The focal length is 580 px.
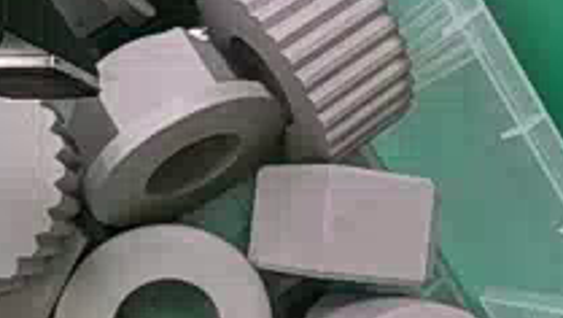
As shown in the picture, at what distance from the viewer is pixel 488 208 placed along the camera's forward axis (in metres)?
0.27

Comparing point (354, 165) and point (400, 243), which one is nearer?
point (400, 243)

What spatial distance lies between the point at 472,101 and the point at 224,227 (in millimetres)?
153

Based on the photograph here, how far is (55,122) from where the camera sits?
222mm

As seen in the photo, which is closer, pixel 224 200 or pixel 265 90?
pixel 265 90

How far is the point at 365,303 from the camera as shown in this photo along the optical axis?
26.7 cm

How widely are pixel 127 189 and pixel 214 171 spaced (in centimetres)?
5.0

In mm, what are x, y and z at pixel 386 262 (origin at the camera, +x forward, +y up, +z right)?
(253, -46, 47)

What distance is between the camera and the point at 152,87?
9.81 inches

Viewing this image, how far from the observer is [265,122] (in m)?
0.28

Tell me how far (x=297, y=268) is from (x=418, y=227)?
0.06 m

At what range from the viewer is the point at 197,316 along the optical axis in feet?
1.05

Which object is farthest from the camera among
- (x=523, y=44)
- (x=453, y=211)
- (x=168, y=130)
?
(x=523, y=44)

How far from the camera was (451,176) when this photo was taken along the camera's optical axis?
0.937 feet

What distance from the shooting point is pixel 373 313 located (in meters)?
0.24

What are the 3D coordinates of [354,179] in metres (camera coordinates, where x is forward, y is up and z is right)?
(0.254, -0.009, 0.032)

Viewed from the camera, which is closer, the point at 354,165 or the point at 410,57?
the point at 410,57

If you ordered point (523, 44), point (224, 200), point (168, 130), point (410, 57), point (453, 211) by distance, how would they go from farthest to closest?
1. point (523, 44)
2. point (224, 200)
3. point (453, 211)
4. point (410, 57)
5. point (168, 130)

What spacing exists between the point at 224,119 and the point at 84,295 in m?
0.10

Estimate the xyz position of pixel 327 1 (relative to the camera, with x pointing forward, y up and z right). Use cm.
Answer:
(24.1, 6.3, 1.9)

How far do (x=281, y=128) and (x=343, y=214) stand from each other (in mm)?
65

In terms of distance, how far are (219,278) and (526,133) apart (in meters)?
0.15

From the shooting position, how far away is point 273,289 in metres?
0.34
